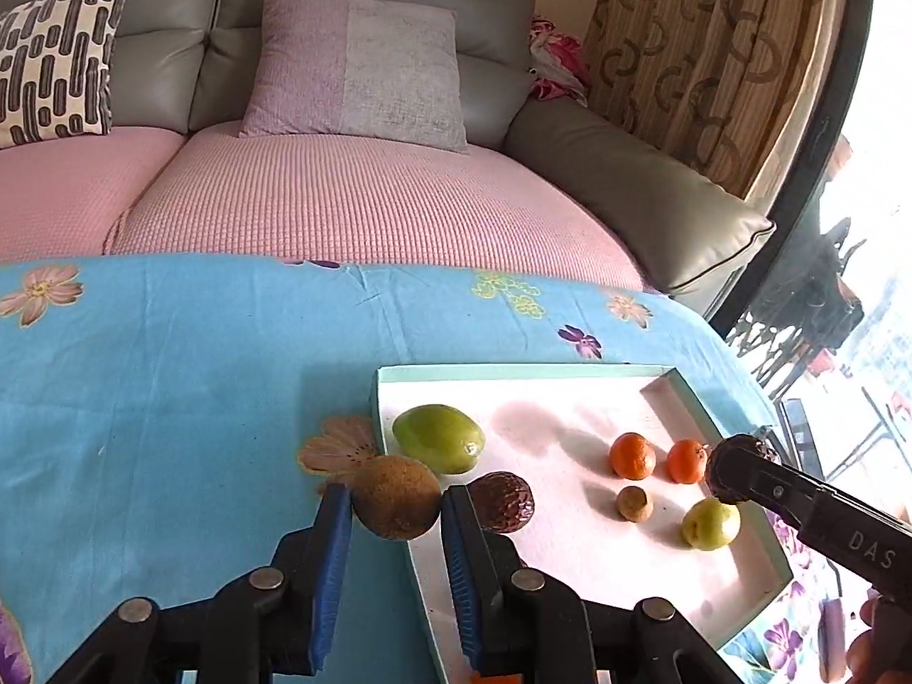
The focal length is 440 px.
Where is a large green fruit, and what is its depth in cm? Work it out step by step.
Pixel: (439, 439)
Edge pixels: (401, 413), (477, 460)
Size in the image = √((477 - 401)² + (460 - 413)²) = 89 px
Physical size ≈ 5.1 cm
Depth = focal length · physical size / size in the image = 440 · 5.1 / 89 = 25.2 cm
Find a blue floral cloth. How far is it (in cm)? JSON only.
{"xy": [99, 420], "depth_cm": 22.5}
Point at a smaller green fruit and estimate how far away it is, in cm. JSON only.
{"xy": [710, 522], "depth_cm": 22.4}
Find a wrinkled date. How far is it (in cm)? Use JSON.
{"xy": [501, 503], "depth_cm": 21.5}
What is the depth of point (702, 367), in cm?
41.5
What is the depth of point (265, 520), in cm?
21.3
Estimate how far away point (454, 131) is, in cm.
69.0
